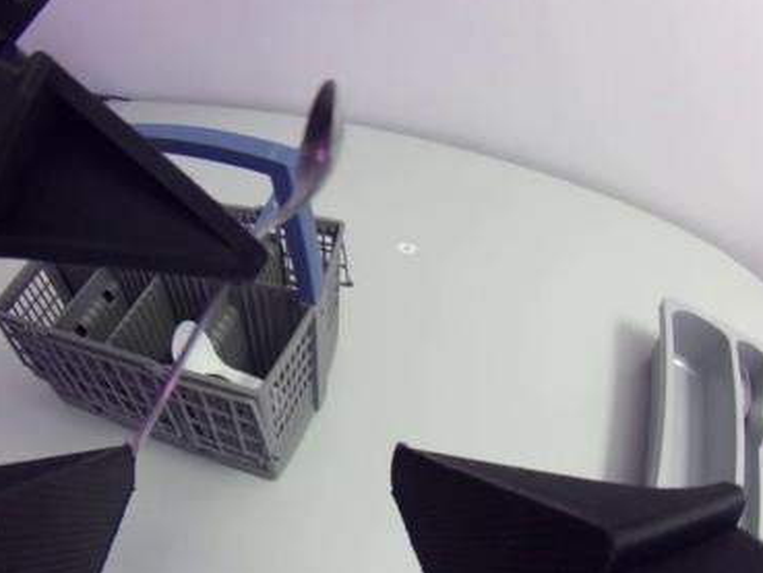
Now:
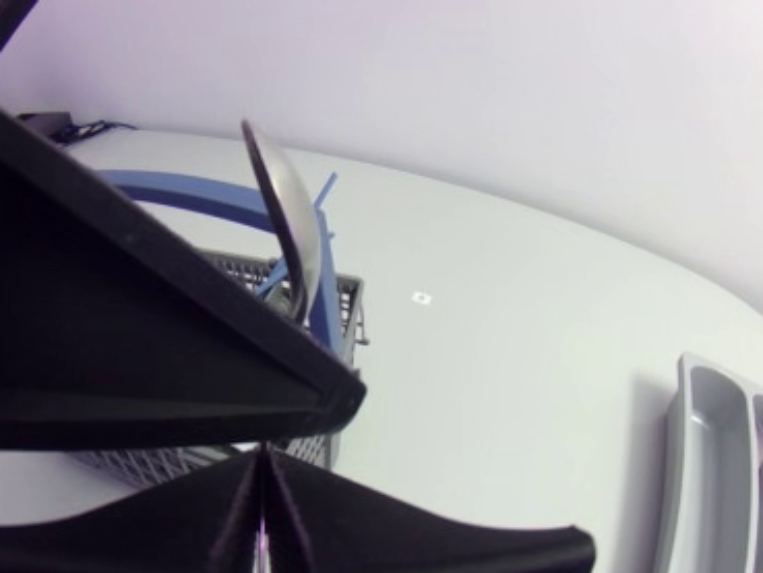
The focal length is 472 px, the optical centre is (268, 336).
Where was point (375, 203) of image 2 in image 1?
[363, 162]
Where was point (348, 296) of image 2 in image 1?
[330, 238]
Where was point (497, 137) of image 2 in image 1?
[482, 97]
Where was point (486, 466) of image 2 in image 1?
[470, 404]
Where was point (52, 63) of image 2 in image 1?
[46, 39]
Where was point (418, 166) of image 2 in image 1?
[406, 127]
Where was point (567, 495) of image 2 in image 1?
[550, 434]
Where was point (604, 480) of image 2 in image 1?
[588, 421]
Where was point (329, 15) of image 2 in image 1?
out of view
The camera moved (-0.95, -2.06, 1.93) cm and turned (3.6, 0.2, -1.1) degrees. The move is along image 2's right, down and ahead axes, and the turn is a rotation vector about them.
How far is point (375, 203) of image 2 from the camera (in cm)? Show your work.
In image 1: (363, 162)
Lens distortion: too large to triangulate
Depth ≈ 59.0 cm
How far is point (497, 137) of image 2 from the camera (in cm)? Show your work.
In image 1: (482, 97)
Lens distortion: too large to triangulate
Depth ≈ 54.6 cm
